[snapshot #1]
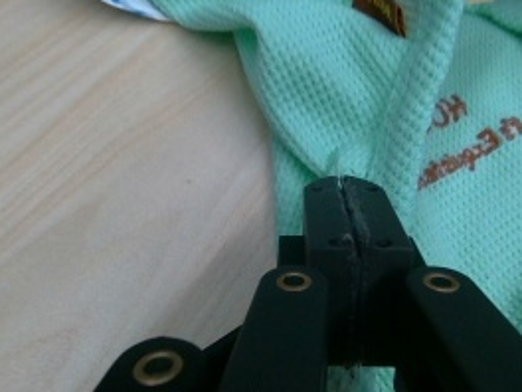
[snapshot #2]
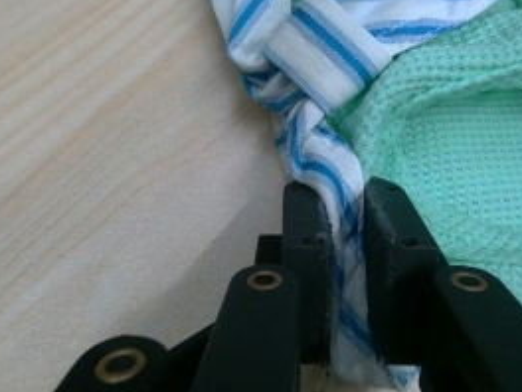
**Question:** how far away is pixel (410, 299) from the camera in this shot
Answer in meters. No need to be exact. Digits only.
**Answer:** 0.07

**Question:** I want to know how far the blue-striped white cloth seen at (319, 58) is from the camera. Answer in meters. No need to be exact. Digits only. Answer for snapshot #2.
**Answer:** 0.09

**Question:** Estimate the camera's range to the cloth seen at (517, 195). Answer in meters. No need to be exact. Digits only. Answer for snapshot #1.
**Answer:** 0.13

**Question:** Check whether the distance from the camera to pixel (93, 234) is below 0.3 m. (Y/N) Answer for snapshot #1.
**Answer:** Y.

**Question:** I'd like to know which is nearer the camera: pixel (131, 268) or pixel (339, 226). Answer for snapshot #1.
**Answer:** pixel (339, 226)

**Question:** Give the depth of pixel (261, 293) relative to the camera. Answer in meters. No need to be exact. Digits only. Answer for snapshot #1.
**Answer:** 0.07

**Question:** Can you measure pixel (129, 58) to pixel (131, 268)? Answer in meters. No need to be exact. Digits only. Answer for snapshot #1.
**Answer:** 0.08

